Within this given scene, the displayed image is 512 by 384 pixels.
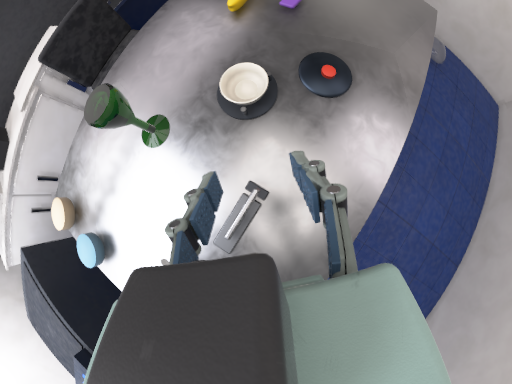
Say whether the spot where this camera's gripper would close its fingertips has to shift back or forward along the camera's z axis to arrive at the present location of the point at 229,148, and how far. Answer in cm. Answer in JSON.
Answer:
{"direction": "forward", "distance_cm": 29.3}

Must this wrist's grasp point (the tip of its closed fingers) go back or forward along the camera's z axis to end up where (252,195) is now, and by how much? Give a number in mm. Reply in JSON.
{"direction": "forward", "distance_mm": 251}

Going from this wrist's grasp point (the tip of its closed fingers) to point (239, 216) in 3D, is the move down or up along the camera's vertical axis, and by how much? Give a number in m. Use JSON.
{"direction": "down", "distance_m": 0.059}

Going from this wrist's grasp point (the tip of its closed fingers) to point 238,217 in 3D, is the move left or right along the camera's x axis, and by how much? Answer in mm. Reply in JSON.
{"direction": "left", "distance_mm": 36}

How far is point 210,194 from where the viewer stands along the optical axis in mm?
163

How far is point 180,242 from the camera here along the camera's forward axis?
0.347 ft

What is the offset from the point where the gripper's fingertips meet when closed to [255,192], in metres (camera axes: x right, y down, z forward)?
(0.000, 0.009, 0.251)

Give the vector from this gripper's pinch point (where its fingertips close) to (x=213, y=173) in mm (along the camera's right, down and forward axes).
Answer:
(-38, -9, 11)

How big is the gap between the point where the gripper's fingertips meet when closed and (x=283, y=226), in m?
0.298

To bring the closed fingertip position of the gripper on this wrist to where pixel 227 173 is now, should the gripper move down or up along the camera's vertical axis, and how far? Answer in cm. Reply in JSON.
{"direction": "up", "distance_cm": 3.5}

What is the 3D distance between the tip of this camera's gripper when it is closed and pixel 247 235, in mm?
308

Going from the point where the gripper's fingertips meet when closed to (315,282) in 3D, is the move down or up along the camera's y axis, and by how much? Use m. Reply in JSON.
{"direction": "down", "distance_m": 0.033}

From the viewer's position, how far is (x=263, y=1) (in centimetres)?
45.6

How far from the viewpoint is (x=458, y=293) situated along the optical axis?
0.952 meters

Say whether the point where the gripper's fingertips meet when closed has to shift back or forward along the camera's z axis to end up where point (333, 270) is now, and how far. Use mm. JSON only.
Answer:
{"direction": "back", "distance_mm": 100}

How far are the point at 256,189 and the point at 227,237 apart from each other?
0.120 metres

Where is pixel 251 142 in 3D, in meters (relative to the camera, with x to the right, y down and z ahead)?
(-0.010, -0.113, 0.459)

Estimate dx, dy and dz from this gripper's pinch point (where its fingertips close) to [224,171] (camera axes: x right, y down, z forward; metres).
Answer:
(-0.072, -0.039, 0.294)
